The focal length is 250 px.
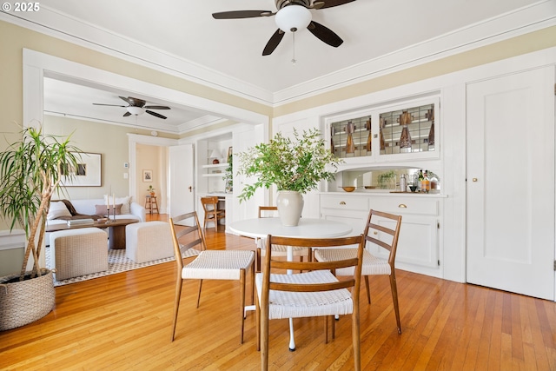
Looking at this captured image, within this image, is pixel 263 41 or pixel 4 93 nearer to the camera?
pixel 4 93

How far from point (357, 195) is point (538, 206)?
5.69 ft

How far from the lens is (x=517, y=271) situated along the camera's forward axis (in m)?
2.41

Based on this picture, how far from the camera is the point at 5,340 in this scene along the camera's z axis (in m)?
1.73

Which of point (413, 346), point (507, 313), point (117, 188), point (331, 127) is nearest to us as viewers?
point (413, 346)

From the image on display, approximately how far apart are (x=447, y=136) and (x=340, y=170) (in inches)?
55.9

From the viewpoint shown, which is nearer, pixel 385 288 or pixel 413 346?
pixel 413 346

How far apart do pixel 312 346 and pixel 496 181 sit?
2.40 m

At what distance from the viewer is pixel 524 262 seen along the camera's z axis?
2.38m

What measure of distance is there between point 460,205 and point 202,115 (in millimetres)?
5277

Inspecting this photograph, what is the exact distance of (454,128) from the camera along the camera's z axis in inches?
108

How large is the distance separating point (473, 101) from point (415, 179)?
1140 mm

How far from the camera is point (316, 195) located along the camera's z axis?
4.00 m

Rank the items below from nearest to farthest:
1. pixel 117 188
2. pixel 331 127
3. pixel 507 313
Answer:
pixel 507 313 < pixel 331 127 < pixel 117 188

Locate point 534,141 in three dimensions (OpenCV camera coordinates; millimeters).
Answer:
(2370, -409, 2330)

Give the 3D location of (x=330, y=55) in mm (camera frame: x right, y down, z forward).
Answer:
(661, -1638, 3172)

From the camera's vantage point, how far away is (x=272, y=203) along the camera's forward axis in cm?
452

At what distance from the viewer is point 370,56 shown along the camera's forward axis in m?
3.19

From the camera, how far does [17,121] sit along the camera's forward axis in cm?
218

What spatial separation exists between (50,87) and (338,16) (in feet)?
14.9

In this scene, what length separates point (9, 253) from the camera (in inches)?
85.2

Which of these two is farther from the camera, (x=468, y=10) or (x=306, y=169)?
(x=468, y=10)

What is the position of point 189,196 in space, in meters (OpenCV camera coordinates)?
(-2.24, 0.29, 6.41)
